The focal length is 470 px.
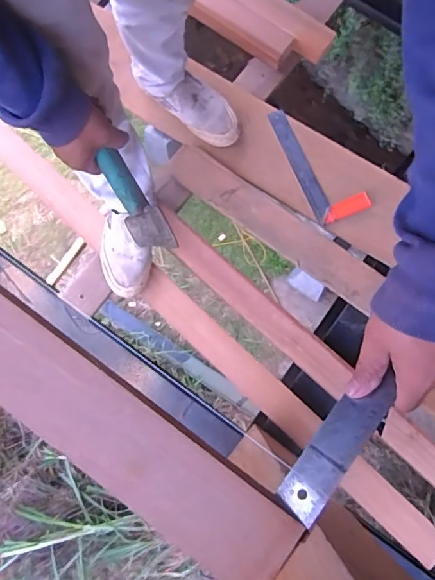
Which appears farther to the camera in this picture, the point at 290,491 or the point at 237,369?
the point at 237,369

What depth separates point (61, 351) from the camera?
38.5cm

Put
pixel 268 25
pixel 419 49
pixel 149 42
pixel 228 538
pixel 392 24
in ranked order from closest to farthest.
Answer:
pixel 419 49 < pixel 228 538 < pixel 149 42 < pixel 268 25 < pixel 392 24

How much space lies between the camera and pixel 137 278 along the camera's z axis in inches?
37.28

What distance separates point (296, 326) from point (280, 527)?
0.65 meters

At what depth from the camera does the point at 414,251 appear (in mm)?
320

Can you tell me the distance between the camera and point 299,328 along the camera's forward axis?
979mm

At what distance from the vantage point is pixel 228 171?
1.04 m

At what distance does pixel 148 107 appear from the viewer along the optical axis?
1.11 m

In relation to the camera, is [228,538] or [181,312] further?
[181,312]

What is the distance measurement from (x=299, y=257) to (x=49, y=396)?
0.73 m

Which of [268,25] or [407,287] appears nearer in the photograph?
[407,287]

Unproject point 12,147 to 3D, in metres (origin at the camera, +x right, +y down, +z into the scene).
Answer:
(-0.460, -0.319, 1.044)

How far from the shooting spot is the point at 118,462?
0.37 metres

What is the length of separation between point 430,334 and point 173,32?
74.5 cm

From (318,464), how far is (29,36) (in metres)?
0.49

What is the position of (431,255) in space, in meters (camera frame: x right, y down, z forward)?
(0.143, -0.023, 0.311)

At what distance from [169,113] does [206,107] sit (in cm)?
10.0

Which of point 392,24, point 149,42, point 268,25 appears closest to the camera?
point 149,42

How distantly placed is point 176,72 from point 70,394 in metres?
0.77

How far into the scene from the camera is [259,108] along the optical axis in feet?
3.54

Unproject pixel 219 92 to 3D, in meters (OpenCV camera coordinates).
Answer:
(0.005, -0.456, 1.072)

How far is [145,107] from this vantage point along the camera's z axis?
1.11 meters
